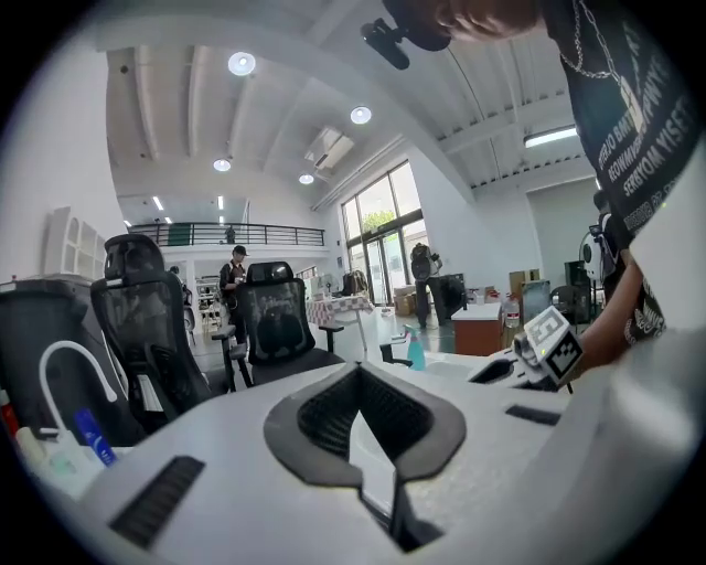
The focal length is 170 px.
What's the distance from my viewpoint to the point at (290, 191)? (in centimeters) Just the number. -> 641.9
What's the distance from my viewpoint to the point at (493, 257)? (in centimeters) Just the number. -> 299.5
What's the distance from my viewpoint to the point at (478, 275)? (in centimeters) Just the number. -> 326.7
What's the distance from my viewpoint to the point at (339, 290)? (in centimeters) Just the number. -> 655.4
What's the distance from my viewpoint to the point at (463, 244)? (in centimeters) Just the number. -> 343.3
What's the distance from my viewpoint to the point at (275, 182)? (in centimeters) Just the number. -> 597.7
